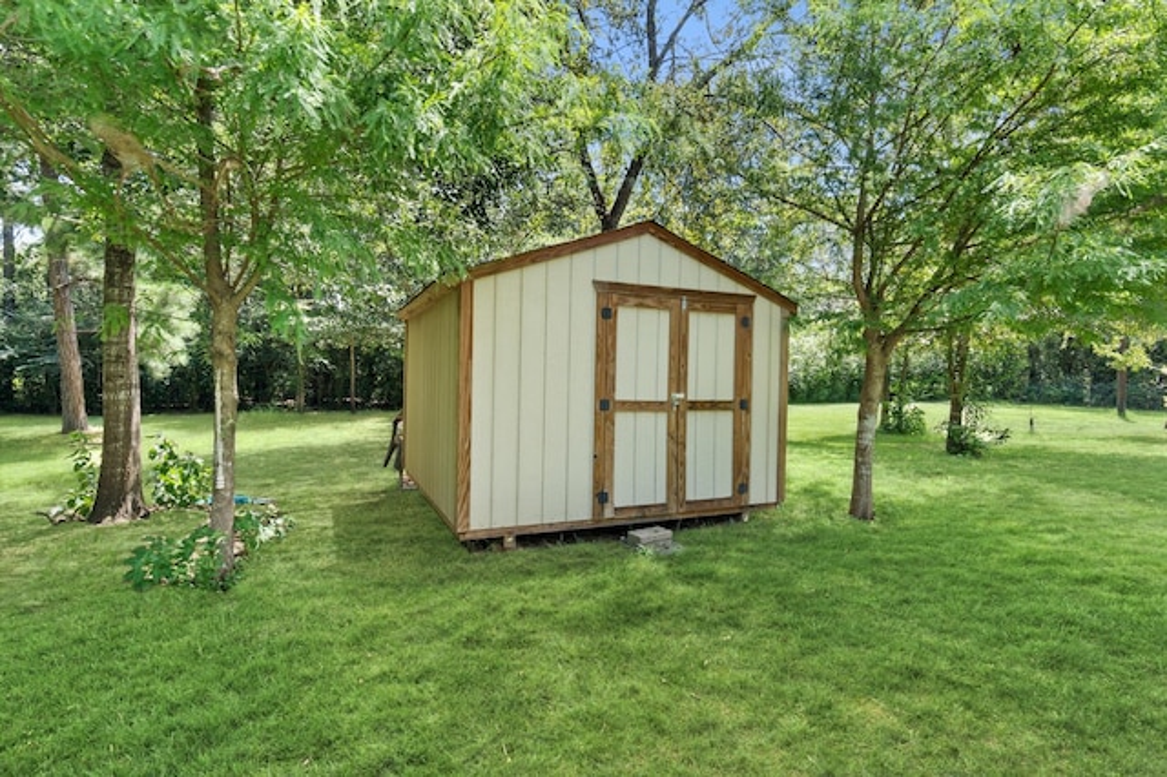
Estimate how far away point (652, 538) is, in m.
4.332
